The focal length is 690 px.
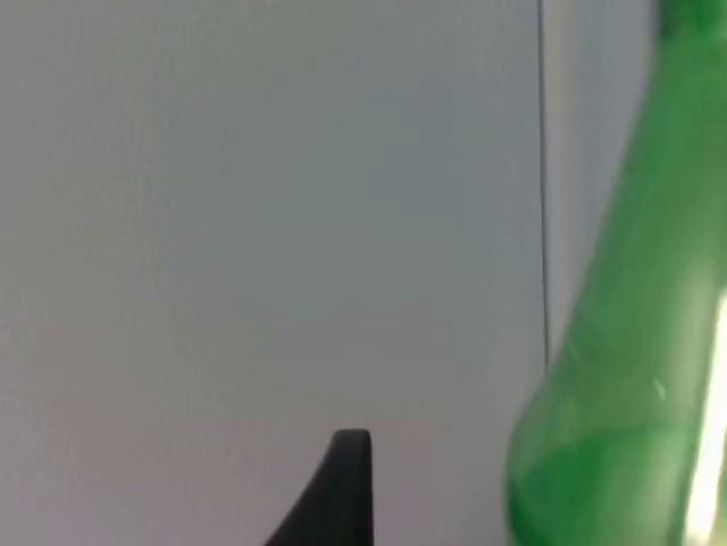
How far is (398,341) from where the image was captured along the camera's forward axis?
0.261m

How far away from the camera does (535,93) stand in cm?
26.2

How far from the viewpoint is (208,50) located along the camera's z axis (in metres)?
0.203

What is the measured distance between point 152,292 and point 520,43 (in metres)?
0.155

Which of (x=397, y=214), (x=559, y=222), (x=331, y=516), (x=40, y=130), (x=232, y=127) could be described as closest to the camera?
(x=331, y=516)

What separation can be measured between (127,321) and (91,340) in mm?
12

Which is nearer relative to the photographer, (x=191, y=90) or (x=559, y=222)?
(x=191, y=90)

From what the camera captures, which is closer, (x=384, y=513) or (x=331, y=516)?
(x=331, y=516)

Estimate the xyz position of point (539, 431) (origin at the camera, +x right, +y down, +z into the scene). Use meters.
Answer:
(0.077, 0.066, 0.314)

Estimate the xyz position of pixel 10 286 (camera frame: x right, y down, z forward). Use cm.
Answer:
(-9.8, 0.0, 19.4)

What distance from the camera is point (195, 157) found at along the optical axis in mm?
208

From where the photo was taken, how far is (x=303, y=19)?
214mm

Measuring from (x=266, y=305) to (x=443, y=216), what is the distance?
74mm

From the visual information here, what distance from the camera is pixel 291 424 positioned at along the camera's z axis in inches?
9.67

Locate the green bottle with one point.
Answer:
(626, 375)

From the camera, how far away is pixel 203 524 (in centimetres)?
23.8

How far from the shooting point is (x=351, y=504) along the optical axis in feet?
0.295

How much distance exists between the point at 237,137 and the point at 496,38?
0.332 feet
